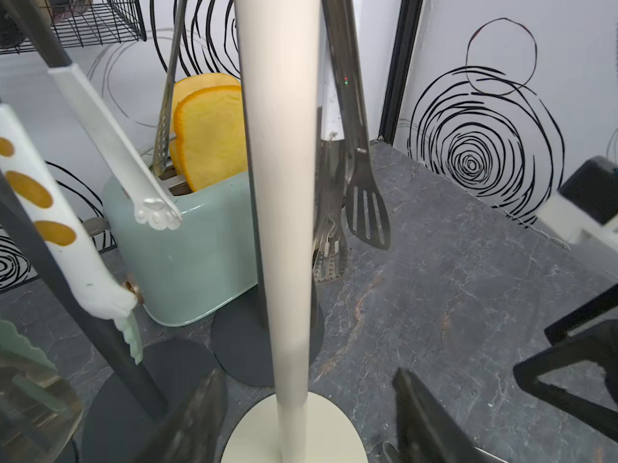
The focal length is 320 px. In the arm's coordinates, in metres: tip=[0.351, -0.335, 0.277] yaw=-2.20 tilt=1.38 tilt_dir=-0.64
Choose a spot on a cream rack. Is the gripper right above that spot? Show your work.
Cream rack: pixel (280, 160)
Going straight down, the gripper lands: below the picture
Gap right in the picture: about -0.009 m
Gap up in the picture: about 0.029 m
Picture right, in the arm's axes = (cos(yaw), sin(yaw)) = (cos(-2.20), sin(-2.20)) = (-0.589, -0.808)
Picture up, in the arm's axes = (-sin(yaw), cos(yaw)) = (0.808, -0.589)
Move = gap right * picture right + gap up * picture up = -0.009 * (-0.589, -0.808) + 0.029 * (0.808, -0.589) = (0.029, -0.010) m
New position = tip + move = (0.351, -0.335) + (0.029, -0.010) = (0.380, -0.345) m
Distance to move = sqrt(0.029^2 + (-0.010)^2) = 0.031 m
Lined up (within 0.02 m)? 0.031 >= 0.02, so no
